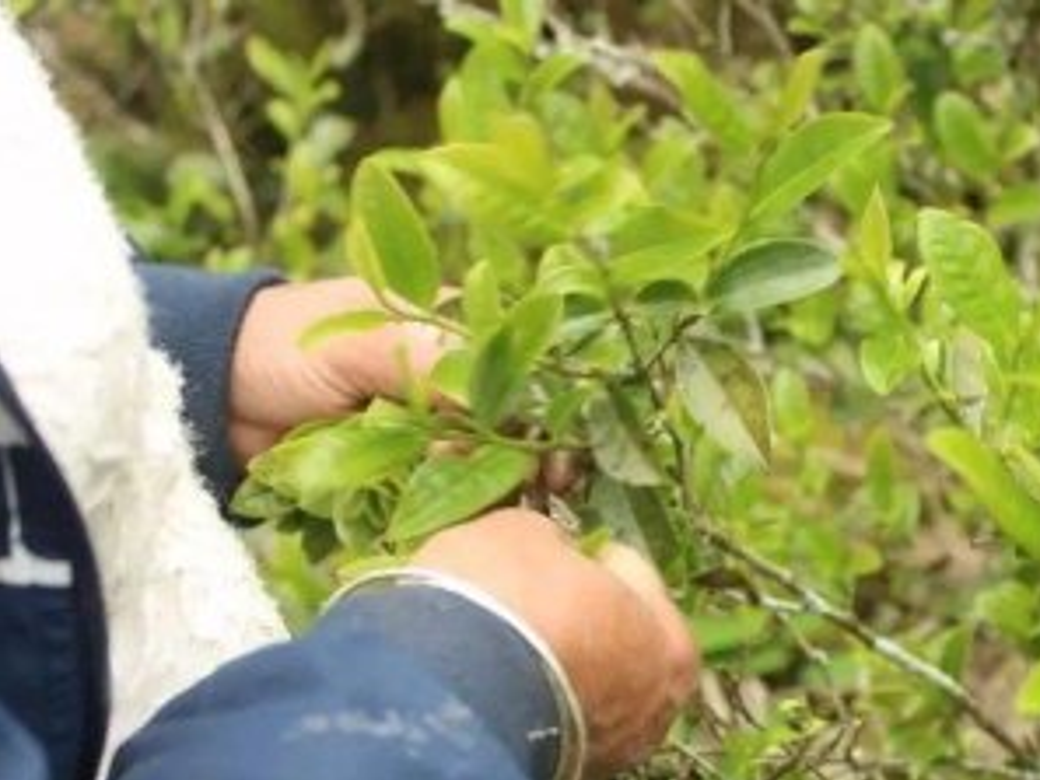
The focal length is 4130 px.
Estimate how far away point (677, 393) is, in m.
1.50
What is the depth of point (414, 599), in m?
1.32
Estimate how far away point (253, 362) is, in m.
1.59
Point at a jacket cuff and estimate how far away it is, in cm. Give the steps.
Position in the image: (467, 666)
Endpoints: (351, 592), (562, 739)
Size in pixels = √((562 - 351)² + (739 - 592)²) = 257 px
Physical size ≈ 8.1 cm
Distance = focal length × physical size / size in pixels = 4130 × 8.1 / 257 = 130.2 cm
